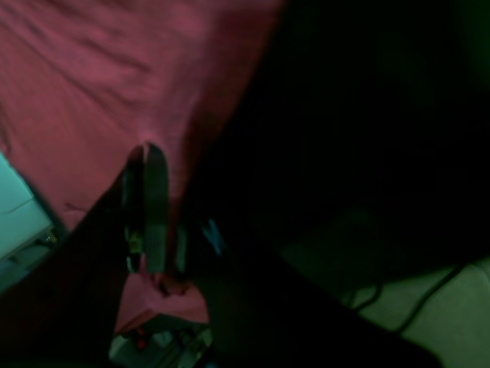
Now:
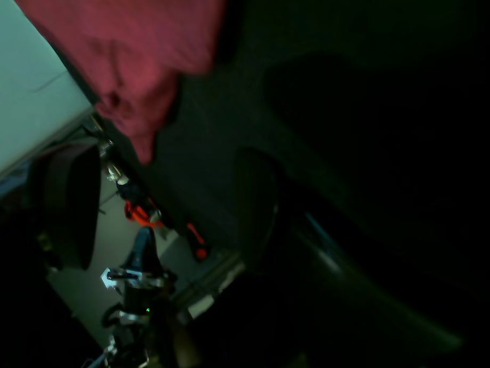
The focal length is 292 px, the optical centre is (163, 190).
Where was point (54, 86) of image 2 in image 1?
[21, 209]
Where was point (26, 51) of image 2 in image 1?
[1, 184]
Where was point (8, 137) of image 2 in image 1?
out of view
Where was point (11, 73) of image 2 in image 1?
out of view
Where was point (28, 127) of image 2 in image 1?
out of view
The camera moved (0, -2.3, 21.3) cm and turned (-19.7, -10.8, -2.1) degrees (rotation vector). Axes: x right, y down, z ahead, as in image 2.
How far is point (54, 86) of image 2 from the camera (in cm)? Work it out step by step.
In image 1: (21, 209)
Lens distortion: small
Corrected for the turn = (21, 209) rotated by (19.7, 10.8, 2.1) degrees = (82, 104)
Disparity in x = 82 - 54 = 28 px
Pixels from centre = 82 - 163 = -81 px
Depth = (focal length · move right - pixels from centre · move ahead) / disparity = (292 · 0 - (-81) · 21.3) / 28 = (0 - (-1725.3)) / 28 = 1725.3 / 28 = 61.6 cm
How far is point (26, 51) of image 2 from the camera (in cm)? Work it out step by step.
In image 1: (1, 184)
Lens distortion: small
Corrected for the turn = (1, 184) rotated by (19.7, 10.8, 2.1) degrees = (61, 78)
Disparity in x = 61 - 26 = 35 px
Pixels from centre = 61 - 163 = -102 px
Depth = (focal length · move right - pixels from centre · move ahead) / disparity = (292 · 0 - (-102) · 21.3) / 35 = (0 - (-2172.6)) / 35 = 2172.6 / 35 = 62.1 cm
